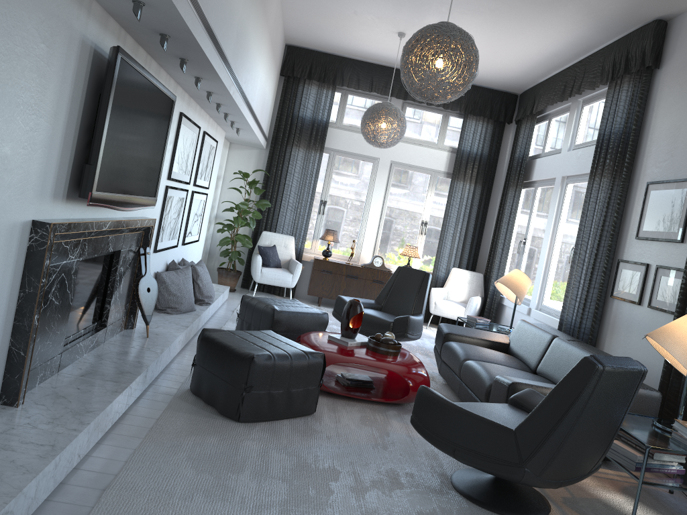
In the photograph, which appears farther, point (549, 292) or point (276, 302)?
point (549, 292)

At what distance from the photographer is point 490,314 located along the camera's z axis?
7.53 metres

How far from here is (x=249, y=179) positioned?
8009mm

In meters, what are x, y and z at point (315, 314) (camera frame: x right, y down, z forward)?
(-0.23, 0.67, 4.91)

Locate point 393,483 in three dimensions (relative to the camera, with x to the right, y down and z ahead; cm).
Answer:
(23, 115, 275)

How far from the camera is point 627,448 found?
2.91m

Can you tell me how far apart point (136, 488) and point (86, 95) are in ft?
5.56

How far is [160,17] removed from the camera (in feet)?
8.71

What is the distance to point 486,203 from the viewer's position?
320 inches

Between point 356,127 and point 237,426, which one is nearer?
point 237,426

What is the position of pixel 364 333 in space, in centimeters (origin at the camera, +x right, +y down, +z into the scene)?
(19, 91, 542)

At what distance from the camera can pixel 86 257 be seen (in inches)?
123

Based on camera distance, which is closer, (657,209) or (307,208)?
(657,209)

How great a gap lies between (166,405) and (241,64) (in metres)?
2.54

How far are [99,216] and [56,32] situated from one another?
44.8 inches

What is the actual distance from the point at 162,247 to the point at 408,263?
3.87 m

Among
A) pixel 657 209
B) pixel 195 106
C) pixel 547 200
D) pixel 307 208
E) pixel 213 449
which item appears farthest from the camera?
pixel 307 208

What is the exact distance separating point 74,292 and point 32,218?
77 cm

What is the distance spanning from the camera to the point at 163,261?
4919 mm

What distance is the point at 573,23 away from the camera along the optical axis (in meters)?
5.38

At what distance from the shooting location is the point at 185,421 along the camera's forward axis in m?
3.01

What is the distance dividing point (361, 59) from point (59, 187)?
591 cm

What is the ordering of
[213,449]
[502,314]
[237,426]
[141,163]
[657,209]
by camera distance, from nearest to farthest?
[213,449], [237,426], [141,163], [657,209], [502,314]
